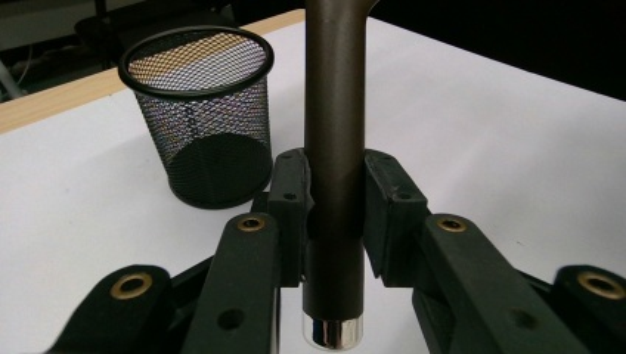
**Of the two, the surface at (64, 241) and the surface at (566, 33), which one is farther back?**
The surface at (566, 33)

**Of the two, the surface at (391, 224) and the surface at (493, 118), which one is farther back?**
The surface at (493, 118)

**What's the depth of the surface at (148, 198) in this frame?**
9.4 inches

**Please tell me the depth of the surface at (501, 183) as seen from the camera.**
10.5 inches

**i need the depth for the surface at (551, 195)**
10.2 inches

